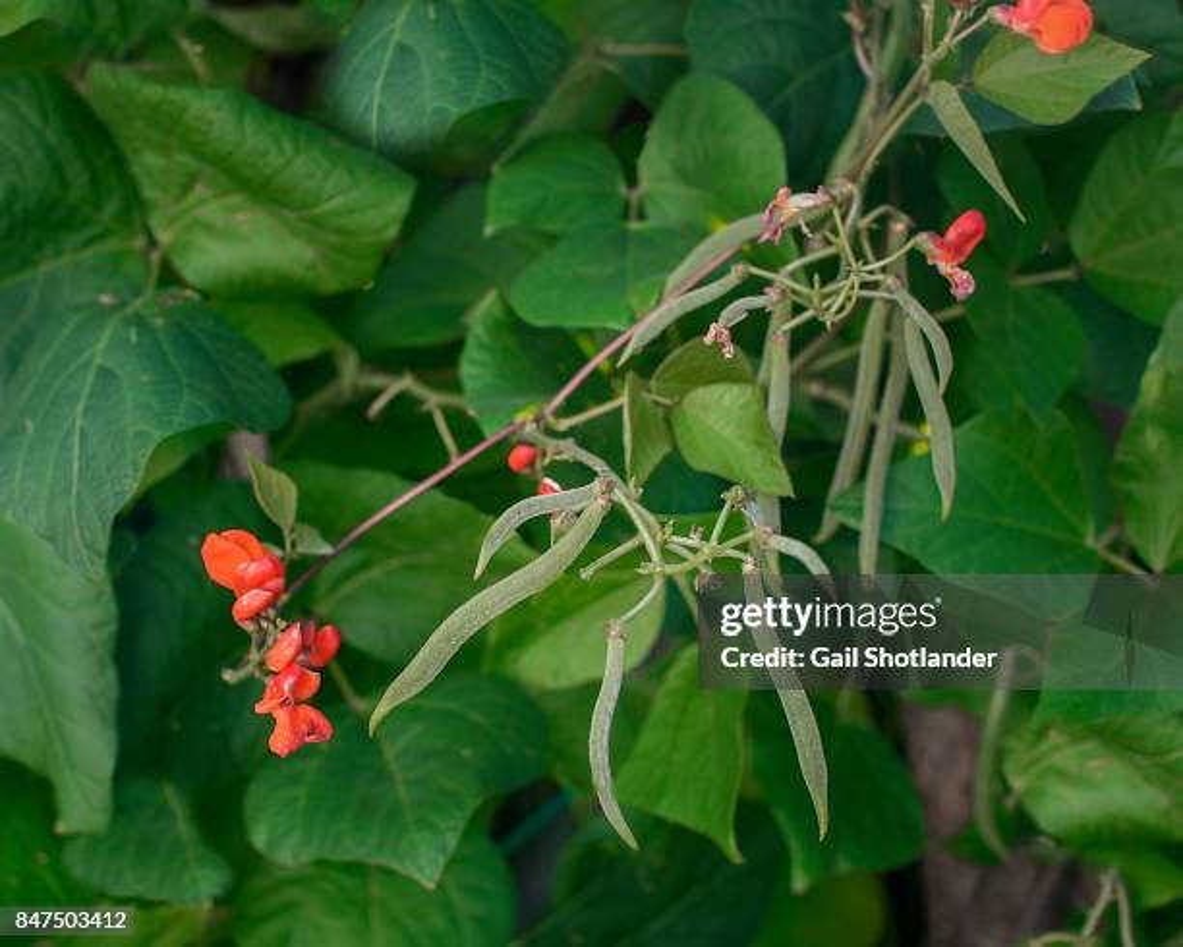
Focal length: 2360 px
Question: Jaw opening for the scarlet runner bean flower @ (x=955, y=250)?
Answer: I'd say 1.6 cm.

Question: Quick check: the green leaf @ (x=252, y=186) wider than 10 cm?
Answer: No.

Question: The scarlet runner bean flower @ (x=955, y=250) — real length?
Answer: Best guess, 2.6 cm.

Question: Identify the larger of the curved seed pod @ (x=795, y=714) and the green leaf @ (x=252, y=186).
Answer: The green leaf, by longest dimension.

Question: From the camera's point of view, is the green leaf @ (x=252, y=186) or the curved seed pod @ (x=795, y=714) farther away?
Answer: The green leaf, by depth.

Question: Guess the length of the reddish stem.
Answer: Probably 19.2 cm.

